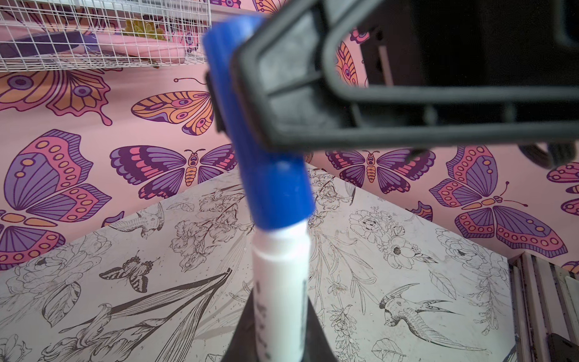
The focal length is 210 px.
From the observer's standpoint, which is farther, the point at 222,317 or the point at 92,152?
the point at 92,152

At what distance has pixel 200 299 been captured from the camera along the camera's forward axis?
13.85 inches

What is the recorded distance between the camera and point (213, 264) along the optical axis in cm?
40.9

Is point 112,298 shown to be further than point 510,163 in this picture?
No

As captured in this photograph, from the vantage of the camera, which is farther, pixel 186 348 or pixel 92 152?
pixel 92 152

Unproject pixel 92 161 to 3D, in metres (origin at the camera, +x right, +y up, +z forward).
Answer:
(-0.398, 0.037, 0.400)

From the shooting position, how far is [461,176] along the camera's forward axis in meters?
0.558

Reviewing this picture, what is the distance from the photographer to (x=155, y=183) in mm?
515

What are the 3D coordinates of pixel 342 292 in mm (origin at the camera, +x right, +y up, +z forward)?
(96, -191, 398)

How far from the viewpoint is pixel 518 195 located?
0.508 meters

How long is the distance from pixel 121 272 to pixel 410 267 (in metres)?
0.568

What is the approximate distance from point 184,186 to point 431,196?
0.699 m

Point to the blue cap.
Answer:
(275, 183)

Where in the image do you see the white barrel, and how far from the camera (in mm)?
(280, 287), 50 mm

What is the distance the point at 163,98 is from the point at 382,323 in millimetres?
603

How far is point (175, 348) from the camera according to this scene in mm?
295

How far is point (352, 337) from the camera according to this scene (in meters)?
0.341

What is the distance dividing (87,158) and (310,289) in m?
0.492

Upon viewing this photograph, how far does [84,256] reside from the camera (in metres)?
0.384
